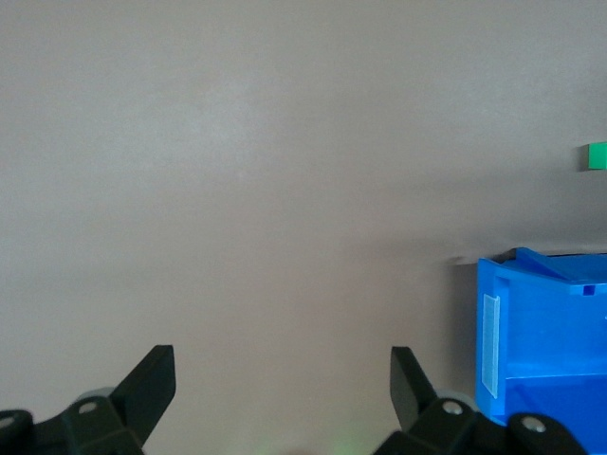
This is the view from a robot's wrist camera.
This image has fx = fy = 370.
- I'd like to know which is nearer the camera: point (456, 427) or point (475, 222).
- Closer: point (456, 427)
- Who's closer to the camera, point (205, 224) or point (156, 369)?
- Point (156, 369) is closer to the camera.
- What's the distance from my viewpoint to point (346, 227)?
- About 56.2 cm from the camera.
- I'd like to know the distance between point (456, 427) and point (151, 131).
- Approximately 56.8 cm.
- Let me know the depth of point (176, 15).
- 51.4 cm from the camera.
